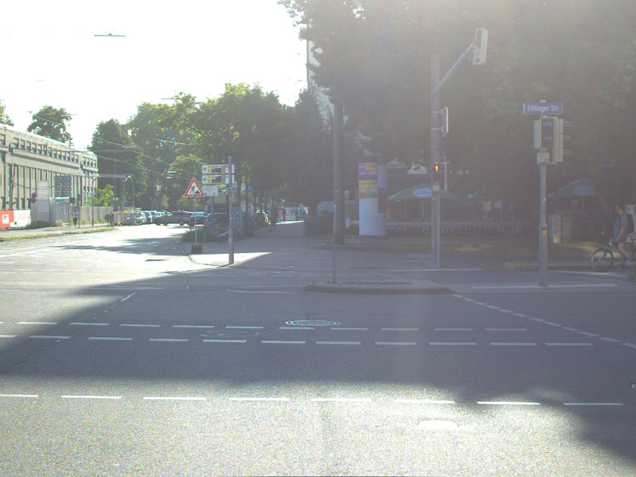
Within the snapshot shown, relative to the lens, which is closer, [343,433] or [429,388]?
[343,433]

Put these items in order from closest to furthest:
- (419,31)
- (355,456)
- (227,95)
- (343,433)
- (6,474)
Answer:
(6,474) → (355,456) → (343,433) → (419,31) → (227,95)

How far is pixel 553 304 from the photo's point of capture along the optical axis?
2208 centimetres

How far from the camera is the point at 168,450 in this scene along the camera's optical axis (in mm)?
9006

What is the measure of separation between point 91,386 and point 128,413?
185 cm

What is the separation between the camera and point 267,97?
76005 mm

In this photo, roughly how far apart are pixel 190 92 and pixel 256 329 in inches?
2425

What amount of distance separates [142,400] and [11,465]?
2920mm

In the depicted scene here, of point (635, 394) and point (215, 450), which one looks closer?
point (215, 450)

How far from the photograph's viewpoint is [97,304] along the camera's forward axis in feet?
71.6

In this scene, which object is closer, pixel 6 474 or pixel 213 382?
pixel 6 474

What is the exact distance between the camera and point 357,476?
8.31m

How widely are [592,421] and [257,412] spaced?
2.64 meters

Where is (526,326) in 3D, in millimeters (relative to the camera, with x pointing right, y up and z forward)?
(2897, -1206, 18899)

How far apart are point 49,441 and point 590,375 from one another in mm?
6322

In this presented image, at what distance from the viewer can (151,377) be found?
13.0 m

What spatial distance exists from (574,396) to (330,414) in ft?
8.52

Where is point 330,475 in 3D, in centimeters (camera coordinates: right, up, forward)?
(8, -143, 829)

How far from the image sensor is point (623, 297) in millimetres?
23355

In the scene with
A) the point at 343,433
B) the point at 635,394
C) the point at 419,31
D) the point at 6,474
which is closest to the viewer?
the point at 6,474

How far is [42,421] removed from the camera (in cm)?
1025

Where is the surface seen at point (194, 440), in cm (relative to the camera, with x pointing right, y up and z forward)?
(-86, -140, 949)

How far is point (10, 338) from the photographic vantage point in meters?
16.3
